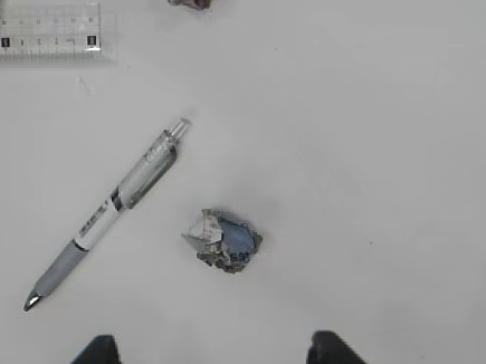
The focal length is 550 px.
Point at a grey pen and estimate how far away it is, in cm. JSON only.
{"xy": [161, 155], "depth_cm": 30.3}
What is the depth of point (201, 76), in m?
0.30
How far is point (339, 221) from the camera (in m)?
0.30
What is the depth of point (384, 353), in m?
0.31
